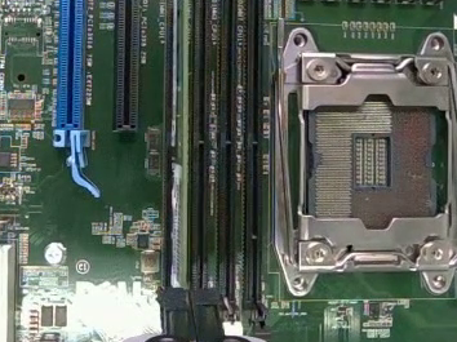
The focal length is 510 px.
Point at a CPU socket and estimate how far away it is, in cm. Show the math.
Location: (373, 171)
Edges: (377, 54), (377, 271)
Apparent size = 271 - 54 = 217 px
Actual size ~ 8.4 cm
Depth = focal length * actual size / apparent size = 510 * 8.4 / 217 = 19.7 cm
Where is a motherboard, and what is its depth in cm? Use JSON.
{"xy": [101, 58], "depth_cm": 19.6}
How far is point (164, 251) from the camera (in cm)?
19.3
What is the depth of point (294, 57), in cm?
19.9
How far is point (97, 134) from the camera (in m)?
0.195
